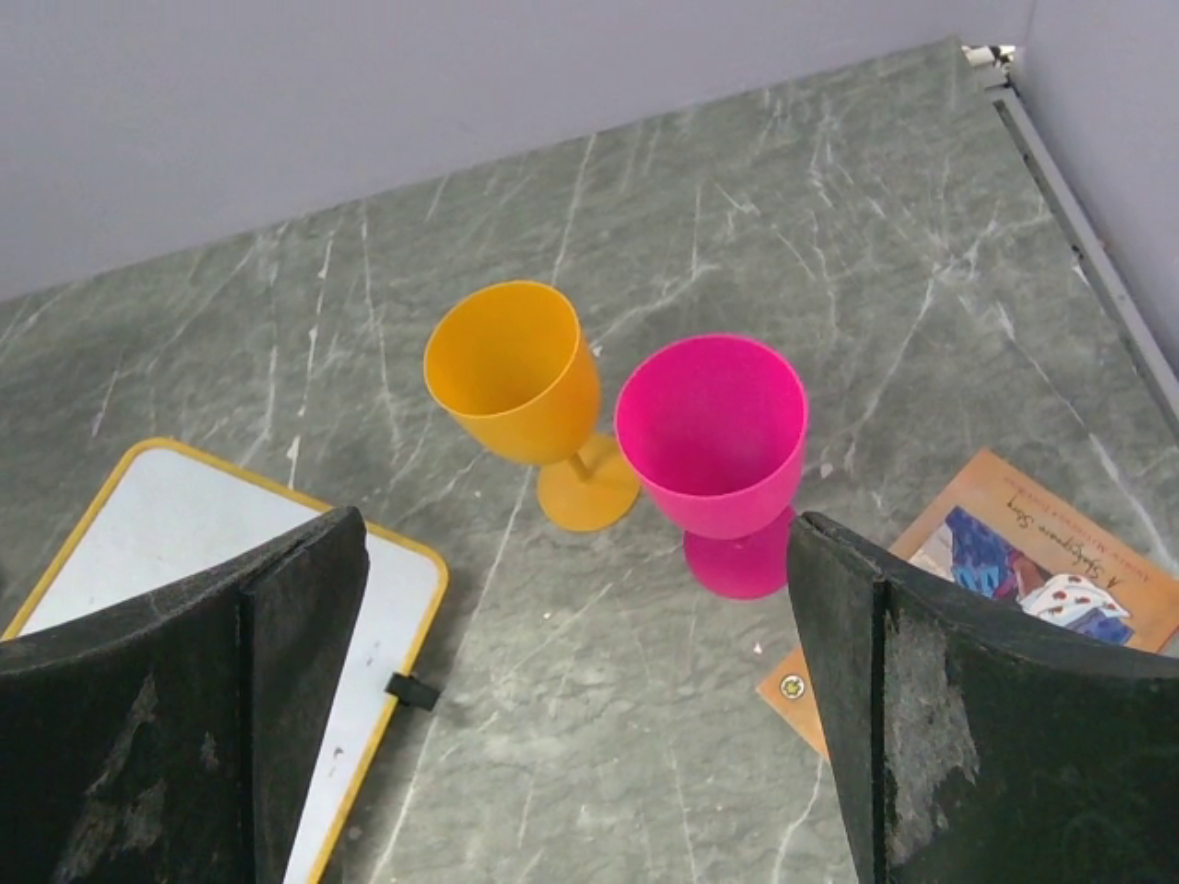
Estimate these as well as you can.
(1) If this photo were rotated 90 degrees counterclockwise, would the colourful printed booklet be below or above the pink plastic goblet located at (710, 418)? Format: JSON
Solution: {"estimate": "above"}
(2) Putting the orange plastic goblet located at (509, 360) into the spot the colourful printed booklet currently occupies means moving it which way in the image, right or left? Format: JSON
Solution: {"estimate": "right"}
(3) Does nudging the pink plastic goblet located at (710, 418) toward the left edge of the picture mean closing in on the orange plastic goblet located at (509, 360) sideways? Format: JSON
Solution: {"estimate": "yes"}
